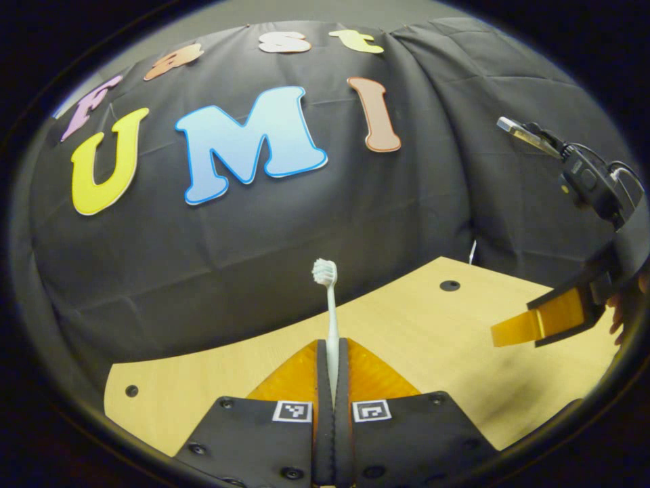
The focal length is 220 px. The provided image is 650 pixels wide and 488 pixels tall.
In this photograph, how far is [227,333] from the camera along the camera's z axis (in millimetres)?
515

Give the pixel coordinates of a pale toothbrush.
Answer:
[330,318]

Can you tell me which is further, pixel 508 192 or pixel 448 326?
pixel 508 192

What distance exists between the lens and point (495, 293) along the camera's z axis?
1.345 feet

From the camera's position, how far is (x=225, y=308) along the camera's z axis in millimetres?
509

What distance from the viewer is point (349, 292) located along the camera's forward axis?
2.061ft

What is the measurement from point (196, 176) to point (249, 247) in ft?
0.836

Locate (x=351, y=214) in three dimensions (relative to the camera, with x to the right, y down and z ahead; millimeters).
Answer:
(75, -94, 595)

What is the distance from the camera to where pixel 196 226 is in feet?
1.527

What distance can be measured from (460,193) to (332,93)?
0.641 metres

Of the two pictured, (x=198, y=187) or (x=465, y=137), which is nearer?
(x=198, y=187)

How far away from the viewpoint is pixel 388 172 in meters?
0.616

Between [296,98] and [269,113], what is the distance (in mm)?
103

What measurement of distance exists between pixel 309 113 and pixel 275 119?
0.099m

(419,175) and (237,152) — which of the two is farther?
(419,175)

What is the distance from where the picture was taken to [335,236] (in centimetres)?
58.9

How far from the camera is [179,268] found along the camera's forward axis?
1.504 feet

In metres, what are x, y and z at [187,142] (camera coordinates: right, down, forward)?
(-0.367, -0.306, 0.424)
